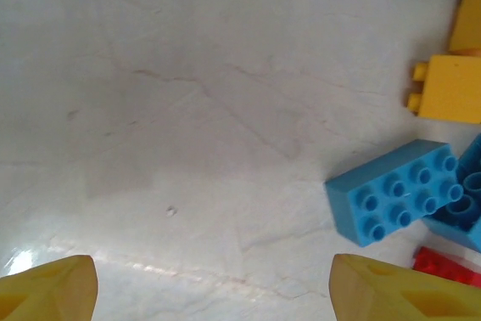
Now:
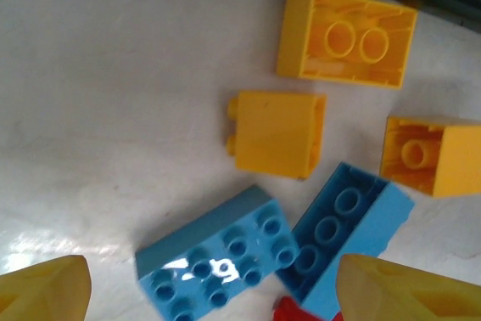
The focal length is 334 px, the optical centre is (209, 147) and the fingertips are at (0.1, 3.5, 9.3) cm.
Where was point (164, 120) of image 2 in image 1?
[366, 74]
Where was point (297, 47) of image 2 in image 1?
[480, 28]
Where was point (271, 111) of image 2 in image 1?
[460, 70]
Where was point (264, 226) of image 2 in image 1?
[445, 161]
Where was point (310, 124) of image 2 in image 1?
out of view
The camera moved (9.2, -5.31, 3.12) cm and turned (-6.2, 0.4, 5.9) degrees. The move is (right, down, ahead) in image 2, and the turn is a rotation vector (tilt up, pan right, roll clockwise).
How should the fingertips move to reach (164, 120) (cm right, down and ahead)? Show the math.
In image 1: (366, 74)
Lens distortion: small
Without the rotation = (366, 74) rotated by (6.2, -0.4, -5.9) degrees = (358, 19)
Shift in x = 358 - 164 = 194 px
Pixels from centre = 358 - 209 = 149 px
Depth = (focal length * move right - pixels from centre * move ahead) / shift = (334 * 9.2 - 149 * 3.12) / 194 = (3072.8 - 464.88) / 194 = 2607.92 / 194 = 13.4 cm
Right of the camera = (x - centre x) * depth / focal length = (164 - 209) * 13.4 / 334 = -1.8 cm
Down from the camera = (y - centre y) * depth / focal length = (120 - 147) * 13.4 / 334 = -1.1 cm
From the fingertips = (right, down, depth) - fingertips = (-1.8, -1.1, 13.4) - (0.1, 3.5, 9.3) = (-1.9, -4.6, 4.1) cm
Between the fingers? no
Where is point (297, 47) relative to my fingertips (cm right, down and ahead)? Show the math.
In image 1: (480, 28)
Lens distortion: small
Without the rotation = (480, 28) rotated by (6.2, -0.4, -5.9) degrees = (474, -43)
Shift in x = 474 - 297 = 177 px
Pixels from centre = 474 - 209 = 265 px
Depth = (focal length * move right - pixels from centre * move ahead) / shift = (334 * 9.2 - 265 * 3.12) / 177 = (3072.8 - 826.8) / 177 = 2246 / 177 = 12.7 cm
Right of the camera = (x - centre x) * depth / focal length = (297 - 209) * 12.7 / 334 = 3.3 cm
Down from the camera = (y - centre y) * depth / focal length = (47 - 147) * 12.7 / 334 = -3.8 cm
From the fingertips = (right, down, depth) - fingertips = (3.3, -3.8, 12.7) - (0.1, 3.5, 9.3) = (3.2, -7.3, 3.4) cm
Between the fingers? no
